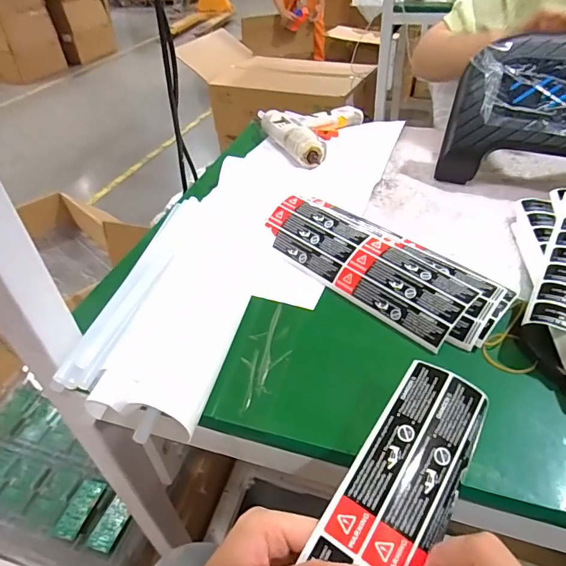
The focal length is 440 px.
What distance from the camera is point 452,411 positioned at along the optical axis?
0.27 m

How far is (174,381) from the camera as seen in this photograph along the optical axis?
0.34 meters

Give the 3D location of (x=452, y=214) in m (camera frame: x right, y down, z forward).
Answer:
(0.199, -0.080, 0.513)

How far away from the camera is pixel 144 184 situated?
2.57 meters

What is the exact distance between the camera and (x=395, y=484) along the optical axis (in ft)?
0.84

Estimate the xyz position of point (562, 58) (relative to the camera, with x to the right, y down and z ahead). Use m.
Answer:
(0.319, -0.256, 0.500)

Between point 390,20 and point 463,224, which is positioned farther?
point 390,20

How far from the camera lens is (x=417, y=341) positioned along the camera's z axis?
0.39 m

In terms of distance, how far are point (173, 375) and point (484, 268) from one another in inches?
12.69

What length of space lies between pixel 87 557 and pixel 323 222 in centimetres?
65.5

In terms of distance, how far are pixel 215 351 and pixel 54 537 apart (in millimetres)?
596

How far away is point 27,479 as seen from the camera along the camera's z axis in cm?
81.5

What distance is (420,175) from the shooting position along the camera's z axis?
0.60 metres

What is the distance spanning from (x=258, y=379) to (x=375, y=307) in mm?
132

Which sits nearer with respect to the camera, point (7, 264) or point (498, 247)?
point (7, 264)

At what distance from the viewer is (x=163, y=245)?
1.635 ft

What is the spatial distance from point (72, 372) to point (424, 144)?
57.0 centimetres

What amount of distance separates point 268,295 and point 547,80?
16.07 inches

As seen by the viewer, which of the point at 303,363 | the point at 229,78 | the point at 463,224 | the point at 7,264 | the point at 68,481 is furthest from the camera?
the point at 229,78

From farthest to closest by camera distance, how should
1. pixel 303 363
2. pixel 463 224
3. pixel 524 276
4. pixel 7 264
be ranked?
1. pixel 463 224
2. pixel 524 276
3. pixel 303 363
4. pixel 7 264

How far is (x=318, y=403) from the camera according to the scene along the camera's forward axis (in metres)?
0.35

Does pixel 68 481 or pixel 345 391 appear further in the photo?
pixel 68 481

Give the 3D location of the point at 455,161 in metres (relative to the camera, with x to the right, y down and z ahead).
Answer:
(0.219, -0.154, 0.556)
